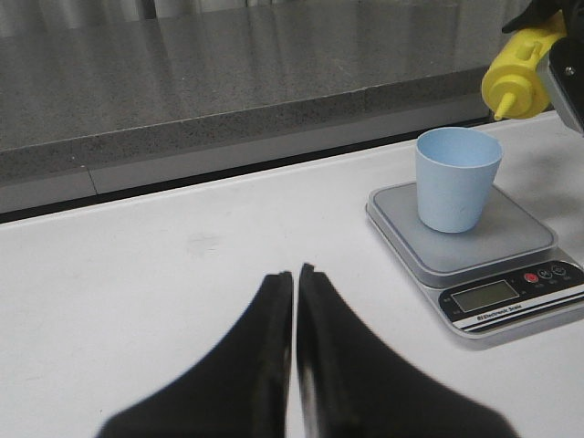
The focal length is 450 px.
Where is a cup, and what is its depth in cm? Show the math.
Pixel: (451, 186)
Endpoints: (459, 128), (459, 232)
Apparent size = 232 - 128 = 104 px
Physical size: about 10.0 cm
Depth = focal length * physical size / apparent size = 450 * 10.0 / 104 = 43.3 cm
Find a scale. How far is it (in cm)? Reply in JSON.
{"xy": [495, 277], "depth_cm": 40.7}
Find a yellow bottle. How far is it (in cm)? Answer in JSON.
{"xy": [512, 88], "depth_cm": 40.4}
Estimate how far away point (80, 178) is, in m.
0.569
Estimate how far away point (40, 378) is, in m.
0.376
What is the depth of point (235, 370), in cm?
7.1
